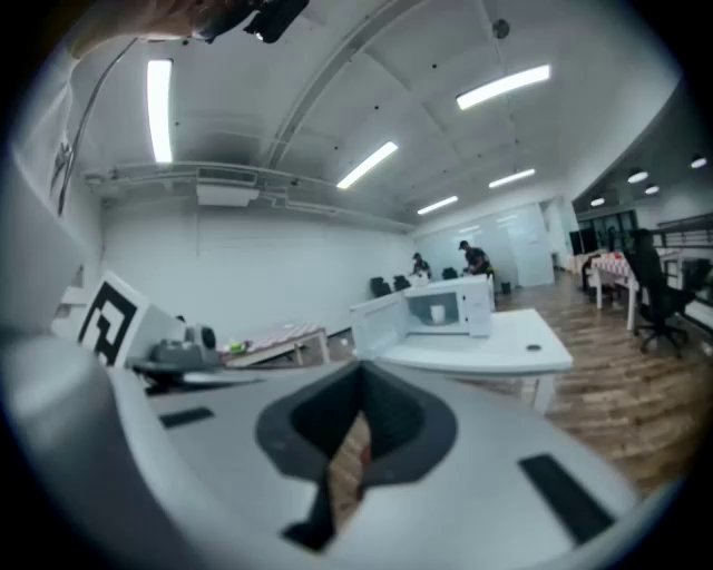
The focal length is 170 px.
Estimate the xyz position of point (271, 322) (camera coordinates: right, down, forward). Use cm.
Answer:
(-164.3, 78.1, 286.0)

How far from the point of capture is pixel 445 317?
0.844m

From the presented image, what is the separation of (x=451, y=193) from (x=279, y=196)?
552.2cm

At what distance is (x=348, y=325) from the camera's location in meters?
3.907

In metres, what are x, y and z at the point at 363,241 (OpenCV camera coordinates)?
(0.123, -1.154, 4.813)

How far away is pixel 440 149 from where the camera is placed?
3.107 m

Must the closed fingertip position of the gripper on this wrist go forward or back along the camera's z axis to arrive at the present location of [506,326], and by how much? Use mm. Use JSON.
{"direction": "forward", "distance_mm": 540}

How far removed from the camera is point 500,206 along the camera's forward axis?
401.4cm

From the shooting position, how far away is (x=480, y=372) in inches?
17.46

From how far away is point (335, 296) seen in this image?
385.5 cm

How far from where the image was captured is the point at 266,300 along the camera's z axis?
288.5 centimetres

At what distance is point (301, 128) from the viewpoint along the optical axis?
209.8 cm

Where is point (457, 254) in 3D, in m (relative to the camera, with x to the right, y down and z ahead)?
(3.331, -0.889, 5.208)

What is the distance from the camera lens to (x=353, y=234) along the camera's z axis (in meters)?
4.623

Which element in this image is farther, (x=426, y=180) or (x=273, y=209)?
(x=426, y=180)

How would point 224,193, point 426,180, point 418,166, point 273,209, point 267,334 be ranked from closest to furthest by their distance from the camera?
point 267,334
point 224,193
point 273,209
point 418,166
point 426,180

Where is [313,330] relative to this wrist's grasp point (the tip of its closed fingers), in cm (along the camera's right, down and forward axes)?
(-44.1, 43.2, 145.8)

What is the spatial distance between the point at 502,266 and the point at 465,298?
5.117 m

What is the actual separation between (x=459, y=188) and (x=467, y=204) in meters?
0.612

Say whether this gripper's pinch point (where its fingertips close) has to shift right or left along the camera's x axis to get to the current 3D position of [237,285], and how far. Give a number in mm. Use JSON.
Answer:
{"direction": "left", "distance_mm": 2159}

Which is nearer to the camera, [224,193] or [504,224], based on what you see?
[224,193]

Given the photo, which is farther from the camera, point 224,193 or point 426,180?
point 426,180

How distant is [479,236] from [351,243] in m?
4.095

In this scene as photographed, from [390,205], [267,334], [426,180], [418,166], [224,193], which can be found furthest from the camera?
[390,205]

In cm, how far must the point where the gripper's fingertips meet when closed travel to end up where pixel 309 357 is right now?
237.3

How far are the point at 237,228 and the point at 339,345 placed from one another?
296.3 cm

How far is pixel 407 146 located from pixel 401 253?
354.8 cm
